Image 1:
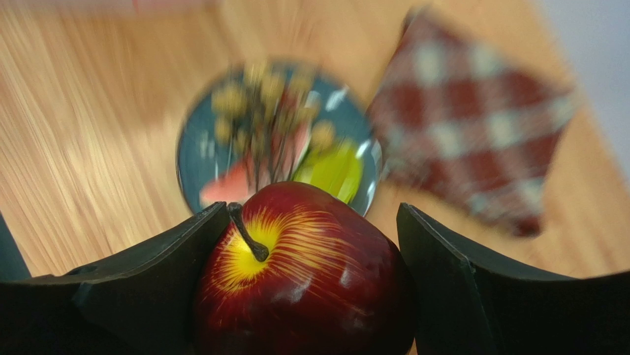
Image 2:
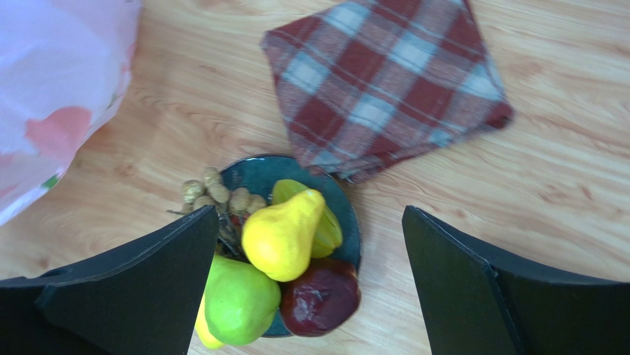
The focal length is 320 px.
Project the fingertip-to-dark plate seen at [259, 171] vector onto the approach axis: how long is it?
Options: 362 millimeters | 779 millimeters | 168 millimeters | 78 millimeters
168 millimeters
